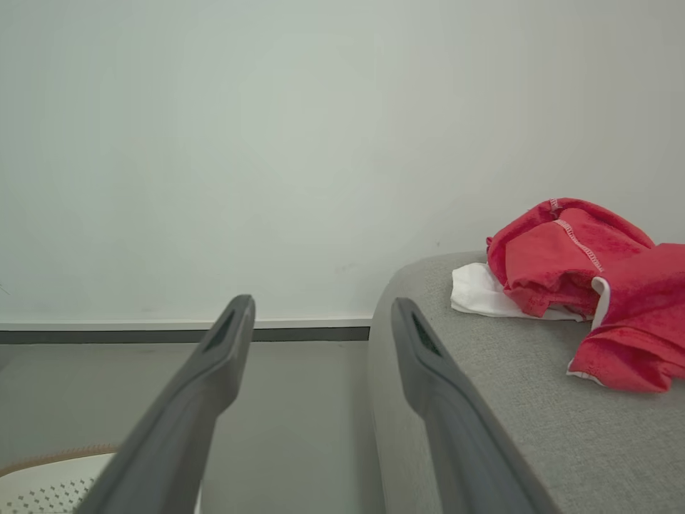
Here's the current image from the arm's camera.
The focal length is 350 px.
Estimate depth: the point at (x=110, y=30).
58.0 centimeters
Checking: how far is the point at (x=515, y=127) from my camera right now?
66.3 centimeters
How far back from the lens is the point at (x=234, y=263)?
76.0 centimeters
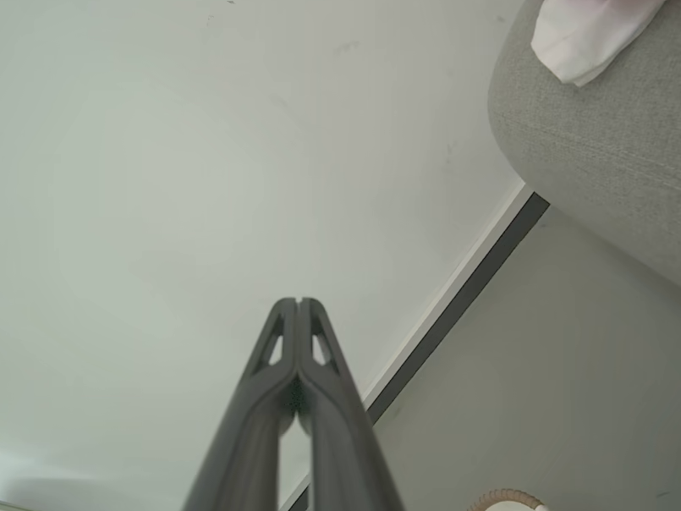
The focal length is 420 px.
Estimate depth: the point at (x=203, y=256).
69.0 centimeters
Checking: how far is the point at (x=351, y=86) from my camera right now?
60.7 centimeters
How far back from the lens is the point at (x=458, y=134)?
65.7 centimeters
